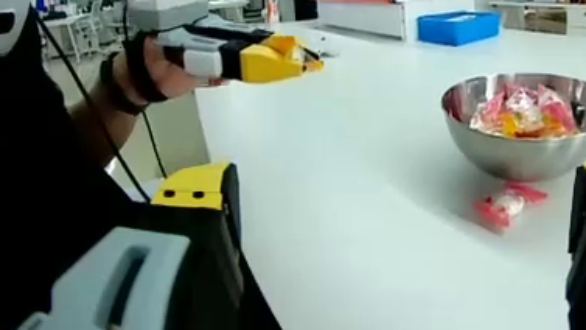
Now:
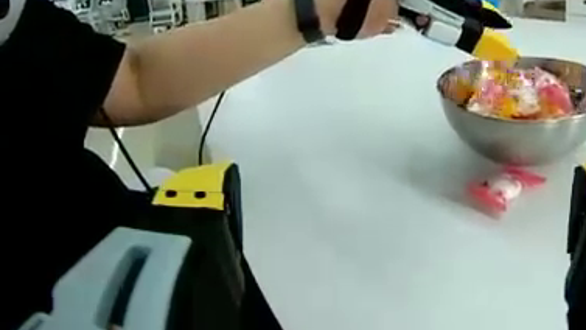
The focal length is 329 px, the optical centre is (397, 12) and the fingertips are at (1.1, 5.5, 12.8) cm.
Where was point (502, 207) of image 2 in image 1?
[505, 223]
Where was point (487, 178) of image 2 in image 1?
[490, 194]
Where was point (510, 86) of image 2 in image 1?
[513, 103]
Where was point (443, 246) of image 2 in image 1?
[446, 258]
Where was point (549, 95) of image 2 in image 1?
[552, 113]
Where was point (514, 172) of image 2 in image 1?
[517, 188]
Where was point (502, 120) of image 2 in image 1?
[505, 138]
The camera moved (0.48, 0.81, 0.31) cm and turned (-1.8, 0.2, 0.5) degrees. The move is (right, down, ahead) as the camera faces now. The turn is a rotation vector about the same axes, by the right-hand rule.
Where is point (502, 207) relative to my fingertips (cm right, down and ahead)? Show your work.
In image 1: (505, 223)
Lens distortion: too large to triangulate
Depth: about 23.9 cm
Right of the camera: about 9.2 cm
Down from the camera: about 17.1 cm
From the fingertips = (right, down, depth) - fingertips = (9.2, 17.1, 23.9) - (1.1, 5.5, 12.8) = (8.1, 11.6, 11.1) cm
Is that point where the fingertips would close? no
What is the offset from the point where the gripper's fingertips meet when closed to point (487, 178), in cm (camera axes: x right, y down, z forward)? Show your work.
In image 1: (490, 194)
Lens distortion: too large to triangulate
Depth: about 27.7 cm
Right of the camera: about 8.6 cm
Down from the camera: about 15.9 cm
From the fingertips = (right, down, depth) - fingertips = (8.6, 15.9, 27.7) - (1.1, 5.5, 12.8) = (7.5, 10.4, 14.9) cm
Is that point where the fingertips would close? no
